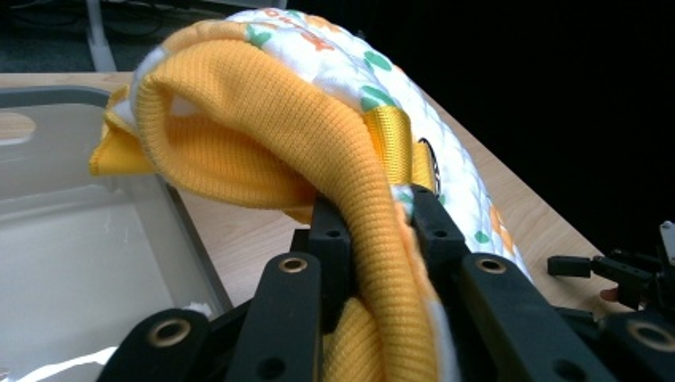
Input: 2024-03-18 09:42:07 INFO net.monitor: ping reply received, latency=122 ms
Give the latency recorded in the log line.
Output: The recorded latency is 122 ms.
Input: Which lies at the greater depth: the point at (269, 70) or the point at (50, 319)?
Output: the point at (50, 319)
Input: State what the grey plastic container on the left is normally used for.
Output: Holding or carrying things
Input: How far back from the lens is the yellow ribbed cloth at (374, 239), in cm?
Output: 7.7 cm
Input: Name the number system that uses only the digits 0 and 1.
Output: Binary
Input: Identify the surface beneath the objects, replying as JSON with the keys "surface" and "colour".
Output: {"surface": "wood-look tabletop", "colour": "light brown"}
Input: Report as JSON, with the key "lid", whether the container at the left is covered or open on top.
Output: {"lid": "open"}
